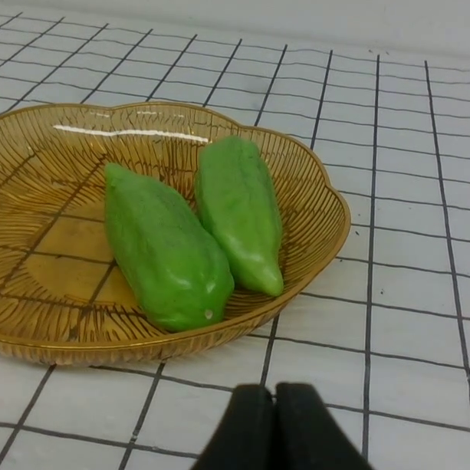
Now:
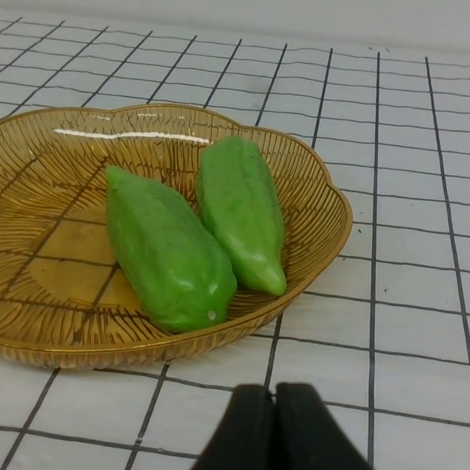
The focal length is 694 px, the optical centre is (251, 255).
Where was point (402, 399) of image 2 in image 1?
[397, 401]
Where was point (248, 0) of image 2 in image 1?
[249, 0]
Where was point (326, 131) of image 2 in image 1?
[325, 133]
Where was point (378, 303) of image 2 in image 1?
[374, 305]
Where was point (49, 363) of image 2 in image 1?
[45, 359]
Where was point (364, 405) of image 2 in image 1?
[359, 407]
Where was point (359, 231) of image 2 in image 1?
[356, 233]
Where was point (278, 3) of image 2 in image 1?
[279, 4]
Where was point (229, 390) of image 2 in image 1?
[227, 390]
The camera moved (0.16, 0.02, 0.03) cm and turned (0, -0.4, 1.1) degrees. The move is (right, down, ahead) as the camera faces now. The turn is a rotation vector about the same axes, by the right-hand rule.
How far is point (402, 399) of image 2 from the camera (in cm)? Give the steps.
Same point in image 1: (397, 401)
Lens distortion: small
Without the rotation = (397, 401) rotated by (0, 0.4, -1.1) degrees = (405, 398)
Parallax in x = 405 - 402 = 3 px, too small to triangulate
Depth by eye ~ 31.6 cm
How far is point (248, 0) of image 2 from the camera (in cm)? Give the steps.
Same point in image 1: (249, 0)
Lens distortion: small
Without the rotation = (249, 0) rotated by (0, 0.4, -1.1) degrees = (249, 0)
Parallax in x = 249 - 248 = 1 px, too small to triangulate
Depth by eye ~ 73.0 cm
